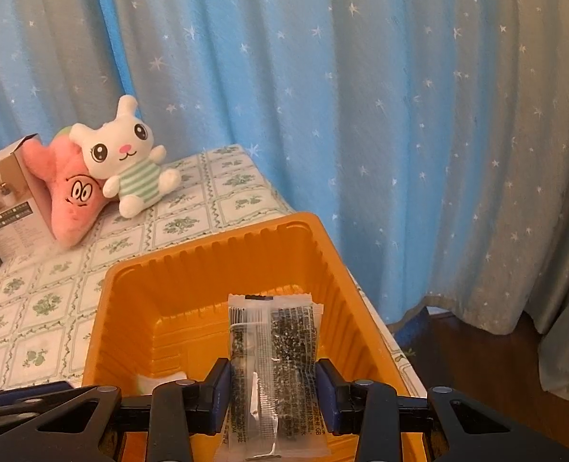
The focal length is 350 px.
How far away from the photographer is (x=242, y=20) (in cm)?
65.6

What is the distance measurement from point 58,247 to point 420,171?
2.681ft

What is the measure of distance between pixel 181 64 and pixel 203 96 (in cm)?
8.3

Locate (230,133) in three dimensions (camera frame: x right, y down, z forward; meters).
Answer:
(-0.117, -0.218, 0.771)

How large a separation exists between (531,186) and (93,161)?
99.5 cm

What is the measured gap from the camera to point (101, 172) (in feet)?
1.672

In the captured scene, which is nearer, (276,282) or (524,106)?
(276,282)

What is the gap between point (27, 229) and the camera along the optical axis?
1.721 ft

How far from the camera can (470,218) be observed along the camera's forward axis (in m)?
0.965

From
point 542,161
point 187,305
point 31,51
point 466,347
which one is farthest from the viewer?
point 466,347

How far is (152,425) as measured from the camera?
0.217ft

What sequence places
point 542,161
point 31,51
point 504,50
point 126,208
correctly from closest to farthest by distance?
1. point 126,208
2. point 31,51
3. point 504,50
4. point 542,161

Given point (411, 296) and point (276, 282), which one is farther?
point (411, 296)

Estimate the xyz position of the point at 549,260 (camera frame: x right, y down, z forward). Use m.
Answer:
(0.860, 0.061, 0.930)

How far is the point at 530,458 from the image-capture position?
4.7cm

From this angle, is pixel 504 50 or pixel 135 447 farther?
pixel 504 50

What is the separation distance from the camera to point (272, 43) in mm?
682

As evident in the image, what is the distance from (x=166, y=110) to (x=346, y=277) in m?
0.588

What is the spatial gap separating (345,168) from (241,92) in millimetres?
301

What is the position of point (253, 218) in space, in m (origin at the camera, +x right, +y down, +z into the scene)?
(-0.040, -0.016, 0.469)

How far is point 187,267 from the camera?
0.341 meters

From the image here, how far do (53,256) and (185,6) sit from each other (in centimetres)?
51.7

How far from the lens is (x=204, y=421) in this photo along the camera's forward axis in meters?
0.083
